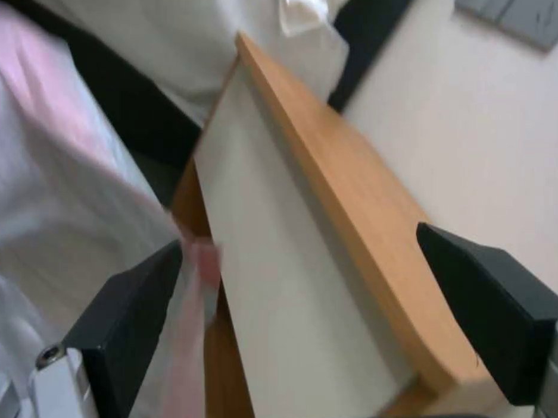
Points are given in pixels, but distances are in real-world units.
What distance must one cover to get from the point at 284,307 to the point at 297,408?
63 mm

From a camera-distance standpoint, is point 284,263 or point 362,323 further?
point 284,263

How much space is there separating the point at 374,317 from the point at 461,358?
0.174ft

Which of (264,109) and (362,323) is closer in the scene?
(362,323)

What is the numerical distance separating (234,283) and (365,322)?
16.6 centimetres

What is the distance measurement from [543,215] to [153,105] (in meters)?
0.591

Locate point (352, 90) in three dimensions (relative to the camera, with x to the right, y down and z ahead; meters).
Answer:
(0.159, -0.194, 0.631)

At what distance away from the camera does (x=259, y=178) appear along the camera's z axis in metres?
0.320

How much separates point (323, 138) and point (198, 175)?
221 millimetres

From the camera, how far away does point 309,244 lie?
0.251 meters

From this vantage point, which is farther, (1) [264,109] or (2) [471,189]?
(2) [471,189]

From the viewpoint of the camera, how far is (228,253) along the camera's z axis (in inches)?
13.65

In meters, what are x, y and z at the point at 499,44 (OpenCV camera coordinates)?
(0.354, -0.198, 0.462)

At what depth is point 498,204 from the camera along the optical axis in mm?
426

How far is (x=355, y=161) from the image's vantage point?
361 millimetres

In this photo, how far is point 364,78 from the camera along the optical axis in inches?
24.95

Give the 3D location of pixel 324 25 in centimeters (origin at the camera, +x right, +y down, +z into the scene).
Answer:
(8.5, -25.5, 53.7)

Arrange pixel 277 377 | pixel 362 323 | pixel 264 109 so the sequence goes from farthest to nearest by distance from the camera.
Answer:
pixel 264 109, pixel 277 377, pixel 362 323

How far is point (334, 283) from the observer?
226mm

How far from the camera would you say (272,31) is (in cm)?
49.8

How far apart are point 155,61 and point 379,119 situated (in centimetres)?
43.3

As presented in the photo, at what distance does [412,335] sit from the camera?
0.161 meters

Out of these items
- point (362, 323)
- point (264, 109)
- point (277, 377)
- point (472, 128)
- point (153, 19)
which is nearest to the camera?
point (362, 323)
